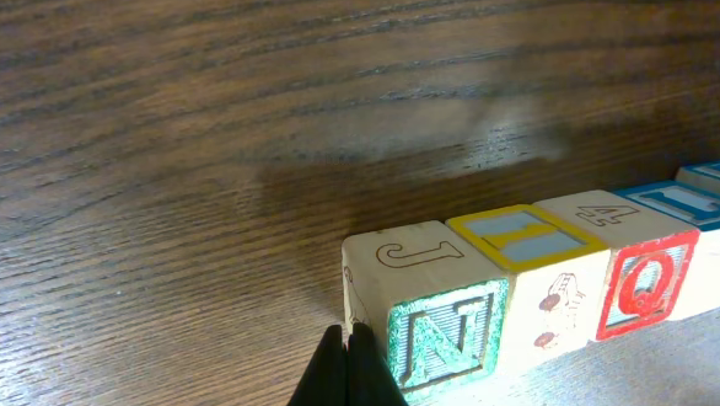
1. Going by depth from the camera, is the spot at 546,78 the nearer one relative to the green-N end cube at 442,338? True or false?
False.
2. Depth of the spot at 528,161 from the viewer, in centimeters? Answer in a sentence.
The distance between the lens and the spot at 528,161 is 11.8 centimeters.
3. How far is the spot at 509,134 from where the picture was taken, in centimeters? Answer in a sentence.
The range from the camera to the spot at 509,134 is 11.2 centimeters.
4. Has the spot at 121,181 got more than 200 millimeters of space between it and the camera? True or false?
False.
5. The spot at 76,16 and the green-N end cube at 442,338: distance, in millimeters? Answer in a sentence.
The real-world distance between the spot at 76,16 and the green-N end cube at 442,338 is approximately 96 millimeters.
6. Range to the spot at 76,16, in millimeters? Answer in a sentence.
From the viewpoint of this photo, the spot at 76,16 is 70 millimeters away.
